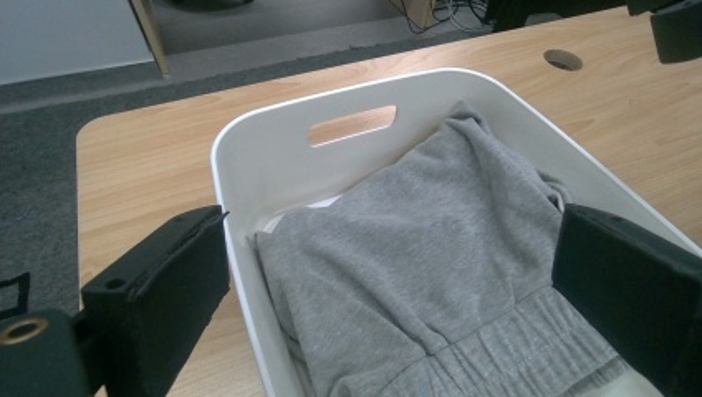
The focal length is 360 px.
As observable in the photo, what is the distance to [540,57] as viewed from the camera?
45.9 centimetres

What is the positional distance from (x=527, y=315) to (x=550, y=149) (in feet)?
0.353

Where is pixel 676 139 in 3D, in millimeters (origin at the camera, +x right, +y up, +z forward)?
(339, 61, 372)

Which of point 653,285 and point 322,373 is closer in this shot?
point 653,285

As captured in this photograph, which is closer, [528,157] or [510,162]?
[510,162]

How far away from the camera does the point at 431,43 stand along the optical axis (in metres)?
1.601

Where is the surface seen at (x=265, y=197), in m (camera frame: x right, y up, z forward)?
(-0.063, 0.000, 0.263)

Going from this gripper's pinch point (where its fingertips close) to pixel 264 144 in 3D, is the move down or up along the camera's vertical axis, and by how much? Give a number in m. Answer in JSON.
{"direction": "up", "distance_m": 0.042}

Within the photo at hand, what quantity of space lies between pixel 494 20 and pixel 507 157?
172.7 centimetres

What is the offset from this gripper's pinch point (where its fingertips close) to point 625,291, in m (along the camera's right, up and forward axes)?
(0.047, -0.012, -0.040)

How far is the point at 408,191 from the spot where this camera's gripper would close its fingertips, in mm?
143

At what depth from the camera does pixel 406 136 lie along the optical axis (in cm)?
28.6

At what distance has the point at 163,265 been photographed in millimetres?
65

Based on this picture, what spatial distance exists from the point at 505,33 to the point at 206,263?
53.5 centimetres

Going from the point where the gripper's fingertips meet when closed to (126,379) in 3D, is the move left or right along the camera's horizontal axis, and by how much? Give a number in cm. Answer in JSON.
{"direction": "left", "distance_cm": 4.7}

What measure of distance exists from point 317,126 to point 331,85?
0.070m

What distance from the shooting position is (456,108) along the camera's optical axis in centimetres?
27.3

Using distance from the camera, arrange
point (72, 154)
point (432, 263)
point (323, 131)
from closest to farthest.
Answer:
point (432, 263) < point (323, 131) < point (72, 154)

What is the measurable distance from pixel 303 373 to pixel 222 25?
1.729 metres

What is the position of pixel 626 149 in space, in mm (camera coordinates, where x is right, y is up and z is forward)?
(276, 49, 358)

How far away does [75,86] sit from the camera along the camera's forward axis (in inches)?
48.99

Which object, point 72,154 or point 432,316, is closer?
point 432,316

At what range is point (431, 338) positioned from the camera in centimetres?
18.3

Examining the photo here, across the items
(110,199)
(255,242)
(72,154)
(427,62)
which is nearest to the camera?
(255,242)

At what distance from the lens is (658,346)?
0.067 metres

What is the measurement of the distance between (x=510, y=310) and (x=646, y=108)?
36.9 cm

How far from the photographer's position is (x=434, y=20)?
5.529 ft
